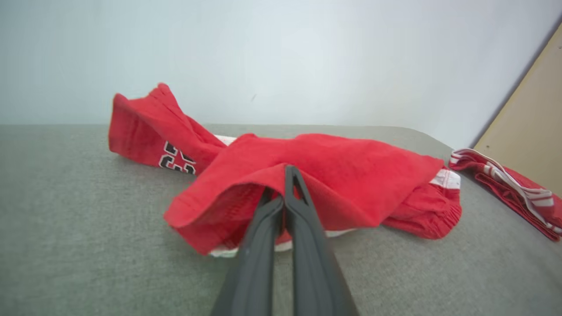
**Question:** Which is nearer to us in this shot, the spot at pixel <218, 61> or the crumpled red garment at <351, 171>?
**Answer:** crumpled red garment at <351, 171>

**Question:** Which is nearer to us in this shot, the spot at pixel <155, 57> or the spot at pixel <481, 116>?
**Answer:** spot at pixel <155, 57>

**Question:** Which is nearer to us in this shot, the spot at pixel <73, 152> or the spot at pixel <120, 302>?
**Answer:** spot at pixel <120, 302>

**Question:** Which is nearer to us in this shot, the spot at pixel <490, 142> or the spot at pixel <276, 38>?
**Answer:** spot at pixel <276, 38>

**Question:** distance from the crumpled red garment at <351, 171> to the spot at pixel <218, 61> (inches)? No need to be exact.
**Answer:** 14

